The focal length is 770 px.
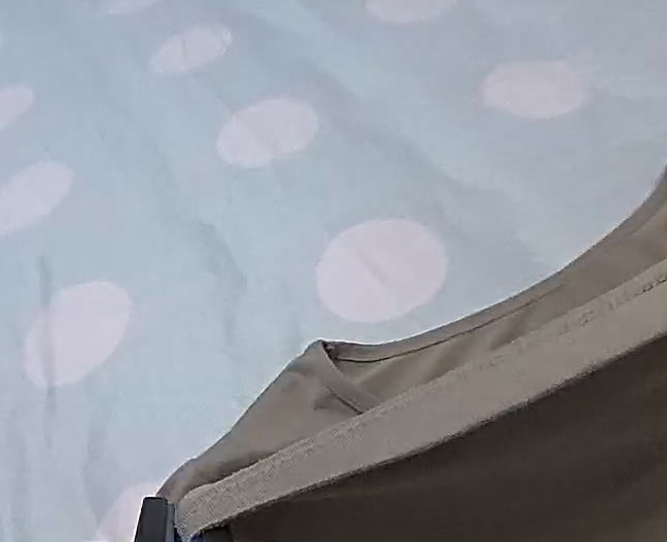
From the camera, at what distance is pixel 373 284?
0.40 m

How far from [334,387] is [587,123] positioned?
241 mm

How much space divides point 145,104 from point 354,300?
0.26m

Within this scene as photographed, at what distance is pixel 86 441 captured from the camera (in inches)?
14.23

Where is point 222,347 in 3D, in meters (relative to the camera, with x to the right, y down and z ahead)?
(-0.056, 0.039, 0.387)

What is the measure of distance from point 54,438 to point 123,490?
5.5 centimetres

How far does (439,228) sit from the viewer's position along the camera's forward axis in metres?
0.41

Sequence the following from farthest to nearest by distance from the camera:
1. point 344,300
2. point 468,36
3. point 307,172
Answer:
point 468,36, point 307,172, point 344,300

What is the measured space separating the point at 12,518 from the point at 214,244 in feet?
0.62

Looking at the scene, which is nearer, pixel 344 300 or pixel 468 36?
pixel 344 300

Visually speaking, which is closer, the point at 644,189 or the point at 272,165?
the point at 644,189

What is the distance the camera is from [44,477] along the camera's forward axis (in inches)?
13.76

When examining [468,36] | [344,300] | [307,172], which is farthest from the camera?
[468,36]

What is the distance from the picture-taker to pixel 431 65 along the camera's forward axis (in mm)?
517

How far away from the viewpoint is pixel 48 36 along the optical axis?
0.68 metres

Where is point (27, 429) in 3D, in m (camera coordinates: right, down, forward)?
(-0.158, 0.082, 0.372)

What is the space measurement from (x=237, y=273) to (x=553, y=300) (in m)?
0.17

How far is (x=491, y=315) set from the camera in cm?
36.5

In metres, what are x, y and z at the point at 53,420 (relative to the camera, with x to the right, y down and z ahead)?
(-0.144, 0.077, 0.374)

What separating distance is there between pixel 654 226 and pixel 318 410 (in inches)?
7.94

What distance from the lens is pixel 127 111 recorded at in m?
0.55

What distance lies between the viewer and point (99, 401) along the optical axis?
1.236 feet
